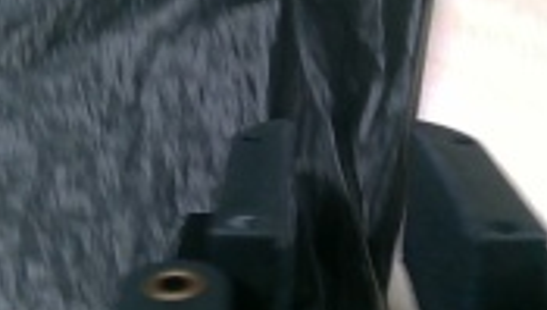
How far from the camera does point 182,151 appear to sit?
0.132m

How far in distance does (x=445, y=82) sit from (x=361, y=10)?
2.4 cm

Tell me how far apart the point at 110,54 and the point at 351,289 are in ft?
0.232

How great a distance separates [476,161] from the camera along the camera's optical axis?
89 mm

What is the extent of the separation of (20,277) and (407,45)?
0.283 ft

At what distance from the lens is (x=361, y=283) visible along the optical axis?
0.120 meters

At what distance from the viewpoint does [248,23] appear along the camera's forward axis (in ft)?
0.477

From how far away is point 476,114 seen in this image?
5.61 inches

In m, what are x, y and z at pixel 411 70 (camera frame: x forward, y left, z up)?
(0.136, -0.028, 0.017)

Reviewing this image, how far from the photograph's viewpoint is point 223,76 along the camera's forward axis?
0.140 m

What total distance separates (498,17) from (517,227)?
8.6 centimetres

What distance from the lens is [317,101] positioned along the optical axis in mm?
136

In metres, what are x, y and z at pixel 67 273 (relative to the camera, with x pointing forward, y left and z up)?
(0.121, 0.036, -0.021)

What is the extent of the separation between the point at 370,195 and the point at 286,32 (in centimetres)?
4.0

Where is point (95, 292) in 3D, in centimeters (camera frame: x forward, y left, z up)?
(11.9, 3.1, -2.4)

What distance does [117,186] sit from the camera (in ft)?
0.428

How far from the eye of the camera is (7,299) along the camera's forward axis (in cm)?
11.9

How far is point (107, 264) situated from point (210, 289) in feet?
0.191
